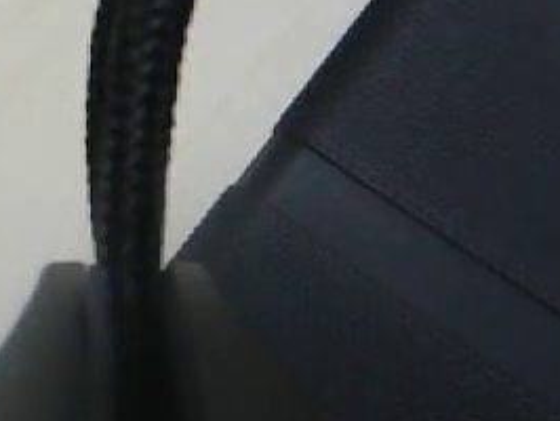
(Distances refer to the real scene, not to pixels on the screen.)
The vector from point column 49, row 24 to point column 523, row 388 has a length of 15 cm.
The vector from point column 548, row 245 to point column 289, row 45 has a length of 10 cm.
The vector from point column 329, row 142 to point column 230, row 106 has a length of 8 cm.
